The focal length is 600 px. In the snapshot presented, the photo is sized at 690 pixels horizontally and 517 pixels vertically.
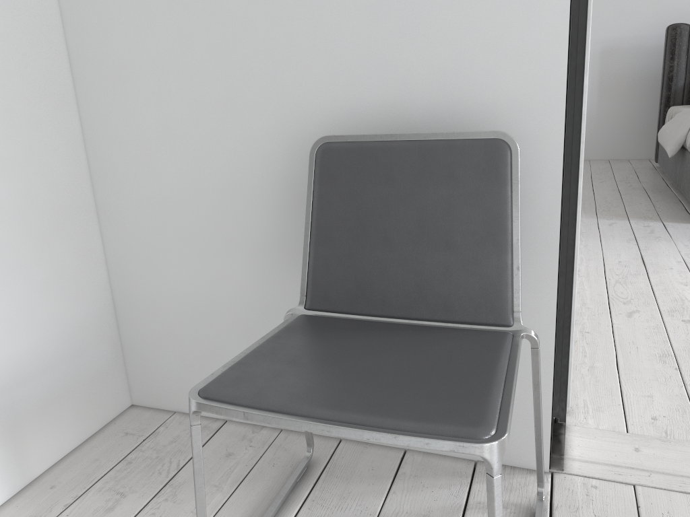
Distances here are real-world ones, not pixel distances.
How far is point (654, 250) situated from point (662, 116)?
8.67 feet

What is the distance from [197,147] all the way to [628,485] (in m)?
1.27

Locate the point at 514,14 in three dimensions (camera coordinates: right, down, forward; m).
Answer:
(0.32, -0.46, 1.14)

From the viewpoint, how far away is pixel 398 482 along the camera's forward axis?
1.39 metres

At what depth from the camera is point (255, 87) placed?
137 centimetres

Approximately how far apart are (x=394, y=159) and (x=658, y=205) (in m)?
3.28

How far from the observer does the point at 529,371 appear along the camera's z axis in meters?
1.34

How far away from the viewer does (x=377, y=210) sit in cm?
119

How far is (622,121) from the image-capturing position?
18.3 ft

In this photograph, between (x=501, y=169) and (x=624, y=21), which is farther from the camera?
(x=624, y=21)

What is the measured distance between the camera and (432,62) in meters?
1.22

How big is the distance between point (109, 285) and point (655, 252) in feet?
8.21

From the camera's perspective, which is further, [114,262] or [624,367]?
[624,367]

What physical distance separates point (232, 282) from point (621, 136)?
515cm

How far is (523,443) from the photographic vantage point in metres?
1.39

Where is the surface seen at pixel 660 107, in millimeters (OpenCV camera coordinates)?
(2656, -1258, 5038)

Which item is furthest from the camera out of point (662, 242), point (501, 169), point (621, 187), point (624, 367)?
point (621, 187)

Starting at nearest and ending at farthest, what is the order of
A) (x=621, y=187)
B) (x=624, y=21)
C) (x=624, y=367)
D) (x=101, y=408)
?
(x=101, y=408)
(x=624, y=367)
(x=621, y=187)
(x=624, y=21)

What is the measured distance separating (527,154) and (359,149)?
1.11ft

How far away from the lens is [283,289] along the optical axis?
59.1 inches

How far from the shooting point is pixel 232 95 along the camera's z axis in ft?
4.57

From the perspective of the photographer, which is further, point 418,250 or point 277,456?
point 277,456

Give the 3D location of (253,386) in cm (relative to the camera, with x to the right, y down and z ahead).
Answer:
(-14, 20, 92)
